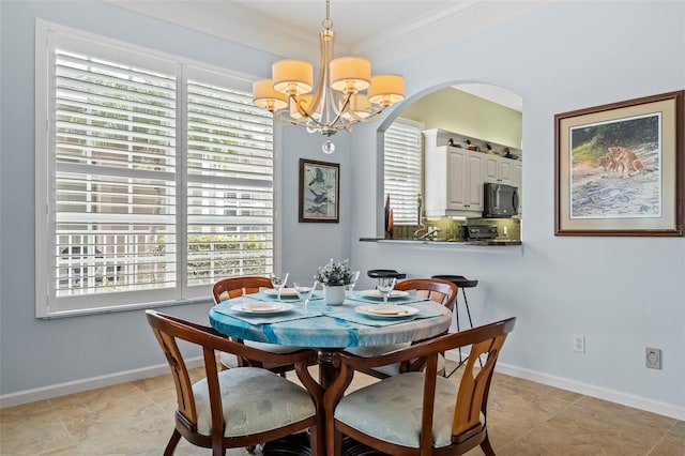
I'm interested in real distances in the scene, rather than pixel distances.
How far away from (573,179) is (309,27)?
2.74 metres

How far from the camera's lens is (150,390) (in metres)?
3.22

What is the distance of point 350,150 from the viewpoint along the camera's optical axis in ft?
16.2

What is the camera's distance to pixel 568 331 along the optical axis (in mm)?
3262

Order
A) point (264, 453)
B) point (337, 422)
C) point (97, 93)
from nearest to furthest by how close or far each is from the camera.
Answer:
point (337, 422)
point (264, 453)
point (97, 93)

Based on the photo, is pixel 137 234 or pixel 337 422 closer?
pixel 337 422

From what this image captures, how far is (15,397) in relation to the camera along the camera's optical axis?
2.92 m

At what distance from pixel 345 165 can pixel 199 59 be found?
1832mm

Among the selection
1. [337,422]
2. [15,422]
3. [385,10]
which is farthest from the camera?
[385,10]

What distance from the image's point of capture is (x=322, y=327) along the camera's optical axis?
187 centimetres

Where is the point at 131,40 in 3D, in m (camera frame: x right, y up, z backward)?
(-1.61, 1.43, -3.39)

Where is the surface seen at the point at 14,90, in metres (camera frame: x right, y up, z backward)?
(-2.14, 0.90, -2.90)

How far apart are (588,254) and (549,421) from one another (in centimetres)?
119

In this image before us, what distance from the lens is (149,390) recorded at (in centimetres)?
322

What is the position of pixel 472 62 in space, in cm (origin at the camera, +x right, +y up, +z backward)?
(113, 144, -387)

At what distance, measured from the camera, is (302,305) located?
232cm

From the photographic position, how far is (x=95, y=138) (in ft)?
10.5

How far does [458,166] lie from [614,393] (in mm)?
3405

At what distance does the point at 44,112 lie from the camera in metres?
3.00

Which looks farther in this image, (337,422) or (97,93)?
(97,93)

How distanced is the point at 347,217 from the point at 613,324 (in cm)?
273

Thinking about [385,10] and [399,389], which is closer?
[399,389]

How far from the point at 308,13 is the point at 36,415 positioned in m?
3.69
